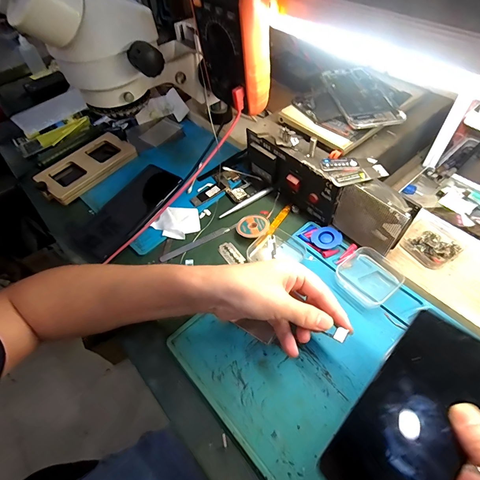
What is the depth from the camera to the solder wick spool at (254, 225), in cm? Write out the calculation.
Edges: (235, 226), (269, 226)
Actual size across the view ≈ 4.7 cm
Size in pixels = 269 - 235 = 34 px
Focal length ≈ 300 px
Depth = focal length · actual size / size in pixels = 300 · 4.7 / 34 = 41.5 cm
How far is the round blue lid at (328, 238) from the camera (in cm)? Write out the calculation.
Edges: (310, 238), (342, 238)
Actual size across the view ≈ 4.2 cm
Size in pixels = 342 - 310 = 32 px
Depth = focal length · actual size / size in pixels = 300 · 4.2 / 32 = 39.4 cm
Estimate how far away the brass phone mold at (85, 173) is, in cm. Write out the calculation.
Edges: (43, 194), (129, 143)
Actual size across the view ≈ 16.8 cm
Size in pixels = √((129 - 43)² + (194 - 143)²) = 100 px
Depth = focal length · actual size / size in pixels = 300 · 16.8 / 100 = 50.4 cm
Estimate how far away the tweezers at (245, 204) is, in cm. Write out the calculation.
Edges: (218, 218), (272, 187)
Actual size across the view ≈ 9.3 cm
Size in pixels = √((272 - 218)² + (218 - 187)²) = 62 px
Depth = focal length · actual size / size in pixels = 300 · 9.3 / 62 = 45.0 cm
